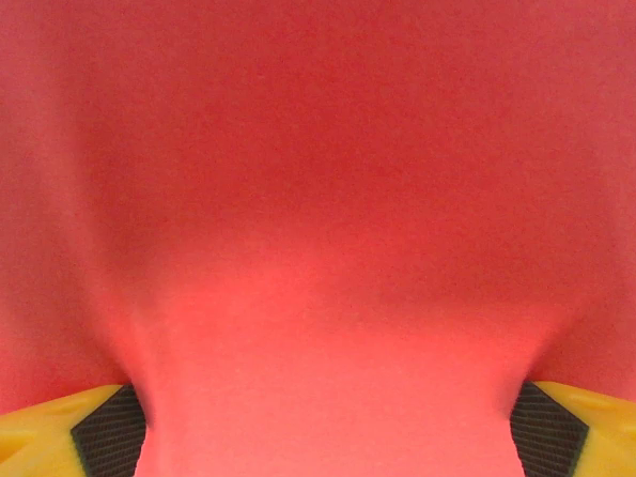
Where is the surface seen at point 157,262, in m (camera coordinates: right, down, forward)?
(-0.027, 0.004, 0.072)

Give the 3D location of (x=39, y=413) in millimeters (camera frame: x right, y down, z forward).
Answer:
(-50, 32, 75)

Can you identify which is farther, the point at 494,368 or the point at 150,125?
the point at 494,368

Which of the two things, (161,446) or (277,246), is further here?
(161,446)

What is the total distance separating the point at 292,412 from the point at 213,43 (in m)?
0.074

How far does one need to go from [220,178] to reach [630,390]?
9.4 centimetres

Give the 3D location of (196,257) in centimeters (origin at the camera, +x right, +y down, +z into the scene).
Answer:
(-2.1, 0.3, 7.1)

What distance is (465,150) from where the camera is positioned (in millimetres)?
61

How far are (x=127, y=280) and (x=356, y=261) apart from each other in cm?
4.0

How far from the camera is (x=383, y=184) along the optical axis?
6.4cm

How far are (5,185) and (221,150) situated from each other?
0.035 metres

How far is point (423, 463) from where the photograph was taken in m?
0.101

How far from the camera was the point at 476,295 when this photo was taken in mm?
75

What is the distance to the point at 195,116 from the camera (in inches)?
2.34

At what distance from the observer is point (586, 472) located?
6.7 cm

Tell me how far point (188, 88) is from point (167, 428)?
0.076 meters

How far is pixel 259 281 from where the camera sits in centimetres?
7.4

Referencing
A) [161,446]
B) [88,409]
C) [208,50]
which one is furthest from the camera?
[161,446]

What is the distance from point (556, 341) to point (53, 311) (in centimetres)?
9.6

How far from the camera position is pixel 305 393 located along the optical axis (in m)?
0.088

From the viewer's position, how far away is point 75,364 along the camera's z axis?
8.5 centimetres

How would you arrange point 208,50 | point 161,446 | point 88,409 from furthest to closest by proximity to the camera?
point 161,446 → point 88,409 → point 208,50

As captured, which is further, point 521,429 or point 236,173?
point 521,429
